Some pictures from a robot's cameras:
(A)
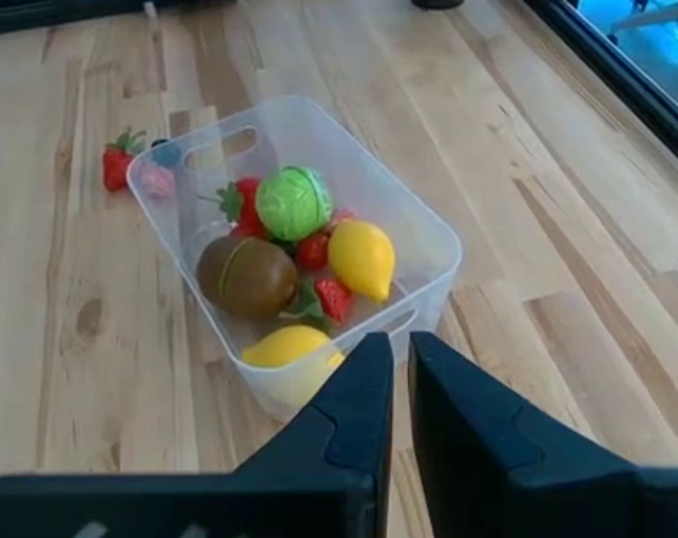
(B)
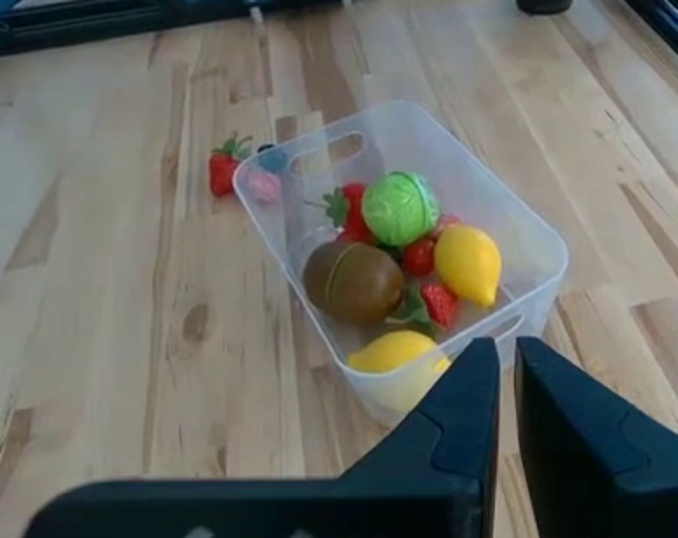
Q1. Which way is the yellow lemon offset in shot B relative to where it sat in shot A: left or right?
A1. Right.

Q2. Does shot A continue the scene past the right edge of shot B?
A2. Yes.

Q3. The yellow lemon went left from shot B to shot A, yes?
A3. Yes.

